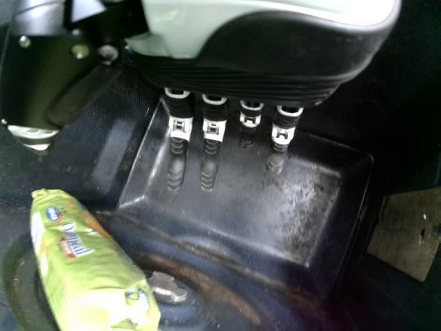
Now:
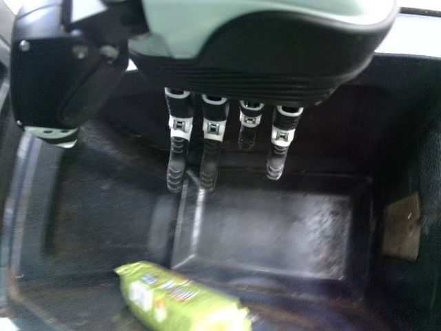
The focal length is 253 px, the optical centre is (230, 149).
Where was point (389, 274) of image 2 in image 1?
[371, 283]
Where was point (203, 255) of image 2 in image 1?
[157, 199]
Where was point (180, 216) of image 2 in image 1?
[141, 149]
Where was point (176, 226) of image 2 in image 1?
[134, 160]
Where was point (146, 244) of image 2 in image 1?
[91, 172]
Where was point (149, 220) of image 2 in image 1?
[99, 144]
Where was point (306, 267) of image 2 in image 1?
[271, 242]
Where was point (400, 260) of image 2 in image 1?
[393, 270]
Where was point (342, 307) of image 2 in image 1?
[301, 303]
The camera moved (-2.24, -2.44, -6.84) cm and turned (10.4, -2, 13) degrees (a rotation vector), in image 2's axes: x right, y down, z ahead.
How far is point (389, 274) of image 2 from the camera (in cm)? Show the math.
In image 1: (371, 283)
Lens distortion: too large to triangulate
Estimated depth: about 21.0 cm
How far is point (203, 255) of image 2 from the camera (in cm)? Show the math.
In image 1: (157, 199)
Lens distortion: too large to triangulate
Estimated depth: about 41.8 cm
